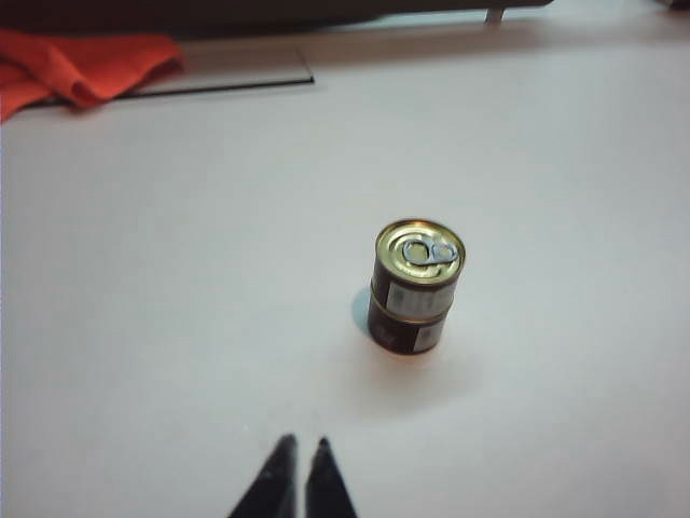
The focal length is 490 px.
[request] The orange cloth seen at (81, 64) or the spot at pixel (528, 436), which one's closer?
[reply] spot at pixel (528, 436)
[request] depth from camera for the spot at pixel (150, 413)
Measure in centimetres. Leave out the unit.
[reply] 28.5
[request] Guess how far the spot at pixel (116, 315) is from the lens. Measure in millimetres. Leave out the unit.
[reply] 332
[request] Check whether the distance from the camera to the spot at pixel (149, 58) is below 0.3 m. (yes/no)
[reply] No
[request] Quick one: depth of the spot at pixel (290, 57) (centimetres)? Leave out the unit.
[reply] 61.9
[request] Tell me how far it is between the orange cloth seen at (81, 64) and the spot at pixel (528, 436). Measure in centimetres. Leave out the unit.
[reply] 56.4
